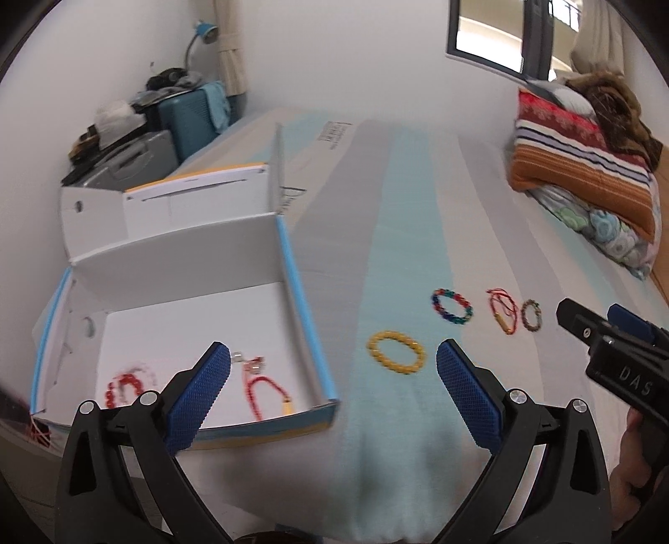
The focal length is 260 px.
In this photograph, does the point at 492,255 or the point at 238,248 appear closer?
the point at 238,248

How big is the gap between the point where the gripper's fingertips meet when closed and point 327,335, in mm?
197

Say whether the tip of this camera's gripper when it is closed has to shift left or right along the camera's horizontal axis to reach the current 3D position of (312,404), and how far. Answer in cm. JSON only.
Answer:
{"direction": "left", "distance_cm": 2.2}

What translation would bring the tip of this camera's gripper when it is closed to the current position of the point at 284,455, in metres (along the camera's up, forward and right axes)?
(-0.155, 0.088, -0.050)

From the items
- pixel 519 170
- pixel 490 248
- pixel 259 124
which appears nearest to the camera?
pixel 490 248

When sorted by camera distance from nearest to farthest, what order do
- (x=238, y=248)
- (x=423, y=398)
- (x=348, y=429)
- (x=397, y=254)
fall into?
(x=348, y=429) < (x=423, y=398) < (x=238, y=248) < (x=397, y=254)

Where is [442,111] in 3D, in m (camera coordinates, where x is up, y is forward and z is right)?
(0.752, 0.935, 0.509)

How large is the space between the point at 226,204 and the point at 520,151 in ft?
3.10

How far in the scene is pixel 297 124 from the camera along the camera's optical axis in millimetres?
941

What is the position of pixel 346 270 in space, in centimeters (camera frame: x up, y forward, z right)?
(0.7, 40.6, 2.2)

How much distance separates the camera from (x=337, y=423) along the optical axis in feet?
0.81

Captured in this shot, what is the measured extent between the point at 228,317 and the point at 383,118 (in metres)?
1.12

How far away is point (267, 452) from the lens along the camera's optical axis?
218 millimetres

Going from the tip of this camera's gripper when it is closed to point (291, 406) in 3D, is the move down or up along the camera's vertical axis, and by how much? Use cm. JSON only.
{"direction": "down", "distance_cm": 11.0}

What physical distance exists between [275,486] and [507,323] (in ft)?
1.28

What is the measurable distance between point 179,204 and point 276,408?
43.8 centimetres

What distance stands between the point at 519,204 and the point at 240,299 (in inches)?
33.43

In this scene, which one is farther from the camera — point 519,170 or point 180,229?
point 519,170

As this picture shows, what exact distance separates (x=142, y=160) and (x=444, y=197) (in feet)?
3.17

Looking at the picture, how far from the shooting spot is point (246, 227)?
11.81 inches

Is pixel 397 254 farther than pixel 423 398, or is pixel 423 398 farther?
pixel 397 254

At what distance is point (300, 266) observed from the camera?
1.338 feet

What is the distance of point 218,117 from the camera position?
93.1 cm

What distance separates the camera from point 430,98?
0.91 meters

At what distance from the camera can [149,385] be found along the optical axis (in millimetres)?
246

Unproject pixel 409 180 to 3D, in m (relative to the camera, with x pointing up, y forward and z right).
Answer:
(0.267, 0.671, 0.219)

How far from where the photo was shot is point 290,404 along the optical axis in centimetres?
25.7
